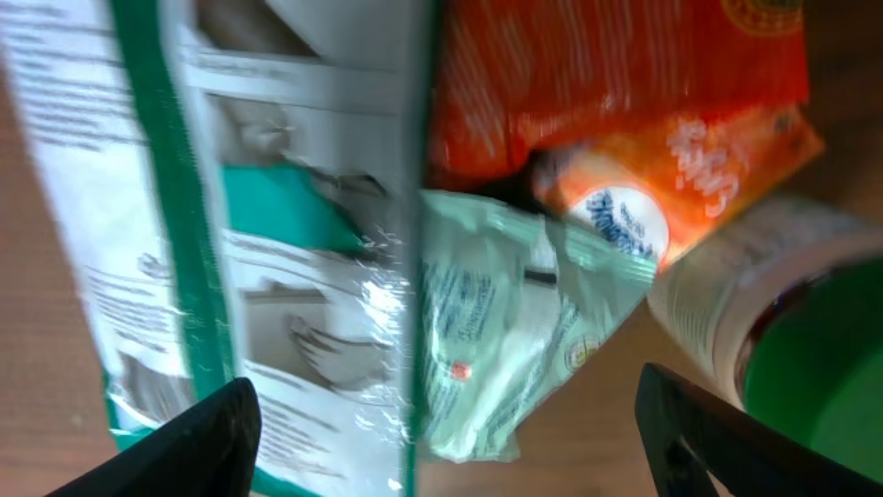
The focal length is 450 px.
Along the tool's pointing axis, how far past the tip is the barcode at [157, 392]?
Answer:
about 58 mm
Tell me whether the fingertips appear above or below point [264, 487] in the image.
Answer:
above
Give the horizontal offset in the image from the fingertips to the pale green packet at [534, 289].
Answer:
28 mm right
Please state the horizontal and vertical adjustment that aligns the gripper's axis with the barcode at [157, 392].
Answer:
107 mm left; 49 mm down
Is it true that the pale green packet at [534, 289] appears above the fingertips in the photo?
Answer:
yes
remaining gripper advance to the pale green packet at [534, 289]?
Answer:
about 43 mm
